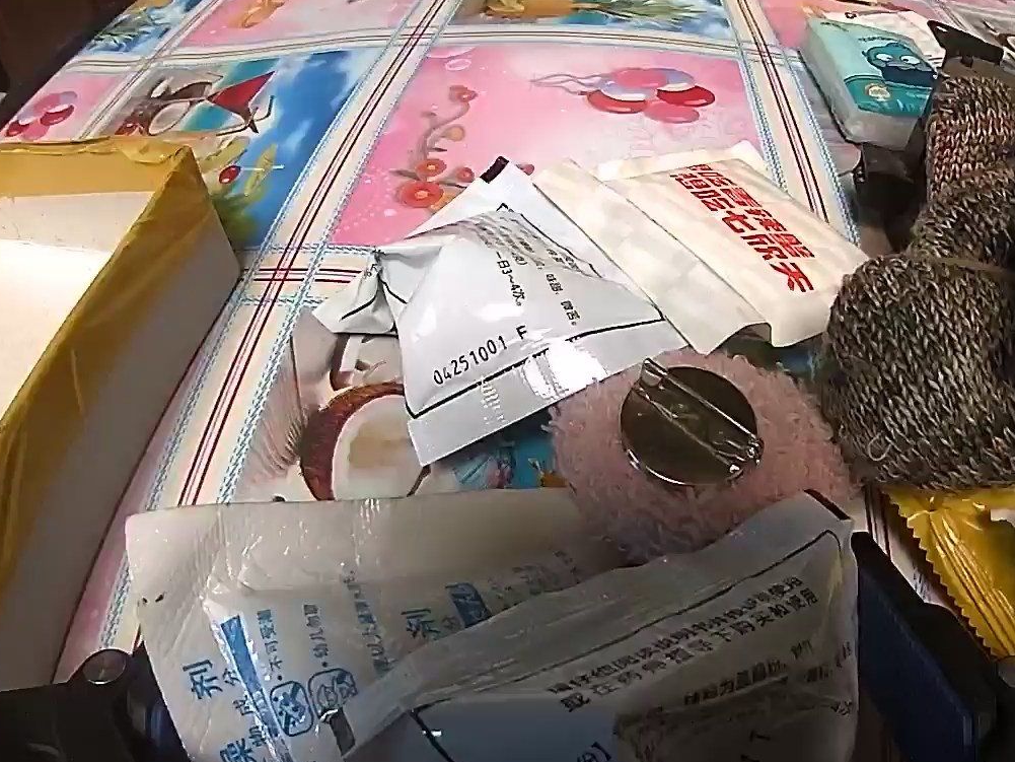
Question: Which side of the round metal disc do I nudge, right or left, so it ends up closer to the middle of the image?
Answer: right

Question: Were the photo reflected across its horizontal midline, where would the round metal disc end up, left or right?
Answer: right

